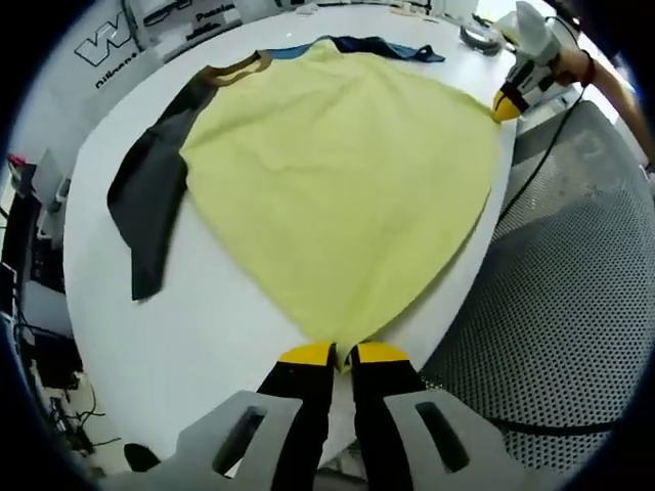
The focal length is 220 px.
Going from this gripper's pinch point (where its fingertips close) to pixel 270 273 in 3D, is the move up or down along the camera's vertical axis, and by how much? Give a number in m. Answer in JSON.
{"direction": "up", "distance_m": 0.032}

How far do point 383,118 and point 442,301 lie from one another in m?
0.181

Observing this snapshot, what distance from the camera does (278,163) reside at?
0.170 meters

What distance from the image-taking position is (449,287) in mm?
136

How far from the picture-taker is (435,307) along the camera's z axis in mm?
132

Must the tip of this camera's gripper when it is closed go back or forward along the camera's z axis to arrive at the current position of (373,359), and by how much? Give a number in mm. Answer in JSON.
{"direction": "back", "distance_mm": 38}

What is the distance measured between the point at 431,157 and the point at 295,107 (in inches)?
5.96

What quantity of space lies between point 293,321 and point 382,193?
0.111 m

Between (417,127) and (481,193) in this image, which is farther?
(417,127)

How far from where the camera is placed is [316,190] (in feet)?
0.521

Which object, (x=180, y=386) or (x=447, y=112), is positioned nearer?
(x=180, y=386)

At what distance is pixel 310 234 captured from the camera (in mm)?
145

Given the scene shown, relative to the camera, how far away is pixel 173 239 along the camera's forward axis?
6.04 inches

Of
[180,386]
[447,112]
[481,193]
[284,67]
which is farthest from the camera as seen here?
[284,67]

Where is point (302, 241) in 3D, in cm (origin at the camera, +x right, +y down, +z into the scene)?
(-2.0, -0.2, 14.4)

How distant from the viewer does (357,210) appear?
0.501ft

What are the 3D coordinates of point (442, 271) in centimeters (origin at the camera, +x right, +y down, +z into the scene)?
(7.9, 1.9, 14.1)

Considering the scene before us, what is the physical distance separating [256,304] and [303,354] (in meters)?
0.058

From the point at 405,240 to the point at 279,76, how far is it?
28.4cm

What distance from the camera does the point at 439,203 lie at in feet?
0.517

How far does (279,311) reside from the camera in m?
0.133

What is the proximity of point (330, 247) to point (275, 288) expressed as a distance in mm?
45

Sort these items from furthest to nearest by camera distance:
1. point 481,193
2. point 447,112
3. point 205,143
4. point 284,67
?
1. point 284,67
2. point 447,112
3. point 205,143
4. point 481,193

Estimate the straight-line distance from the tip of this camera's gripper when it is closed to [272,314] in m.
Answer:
0.038

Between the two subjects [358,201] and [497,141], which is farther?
[497,141]

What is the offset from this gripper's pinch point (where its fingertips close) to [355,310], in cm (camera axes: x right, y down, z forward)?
(1.7, -1.0, 0.5)

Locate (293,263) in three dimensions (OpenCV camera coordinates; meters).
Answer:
(-0.026, 0.012, 0.140)
